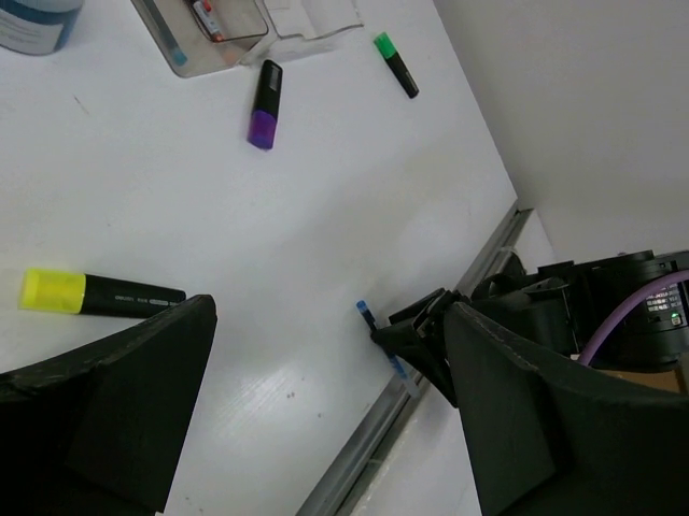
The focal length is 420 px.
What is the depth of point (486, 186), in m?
0.803
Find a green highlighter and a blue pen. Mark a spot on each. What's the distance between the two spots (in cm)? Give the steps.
Green highlighter: at (383, 43), depth ≈ 62.4 cm
Blue pen: at (410, 384), depth ≈ 51.6 cm
Difference across the image ≈ 47.5 cm
Depth difference = 62.4 − 51.6 = 10.8 cm
Distance = √(difference across the image² + depth difference²) = √(47.5² + 10.8²) = 48.7 cm
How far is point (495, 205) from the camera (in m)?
0.813
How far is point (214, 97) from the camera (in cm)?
40.4
